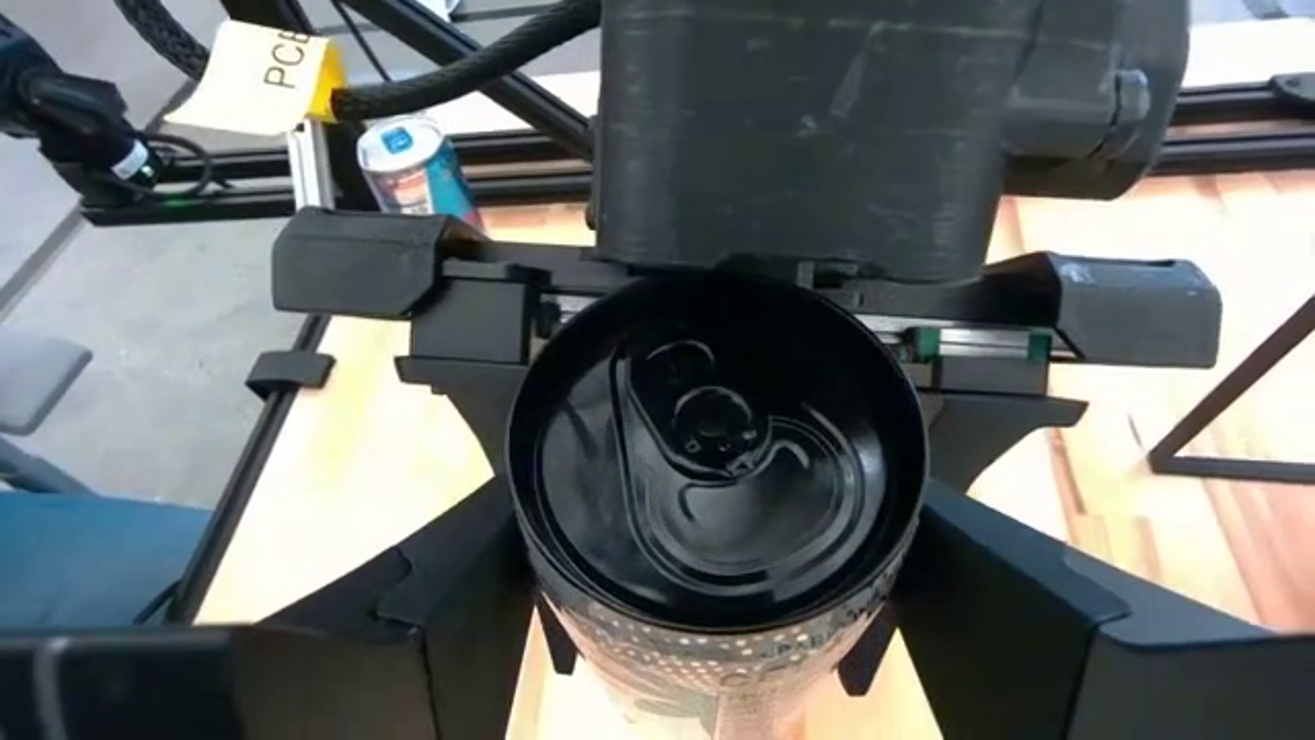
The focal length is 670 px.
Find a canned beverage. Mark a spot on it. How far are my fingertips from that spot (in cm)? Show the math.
Where the fingertips would meet: at (715, 487), depth ≈ 10.9 cm
Canned beverage: at (403, 146), depth ≈ 37.4 cm
Ahead = object depth - fingertip depth = 37.4 - 10.9 = 26.5 cm
Right of the fingertips ≈ -14.9 cm
Down from the fingertips ≈ -14.7 cm
Distance = √(ahead² + right² + down²) = √(26.5² + (-14.9)² + (-14.7)²) = 33.8 cm
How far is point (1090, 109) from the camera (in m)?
0.073
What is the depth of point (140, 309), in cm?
176.3
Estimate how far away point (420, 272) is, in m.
0.123
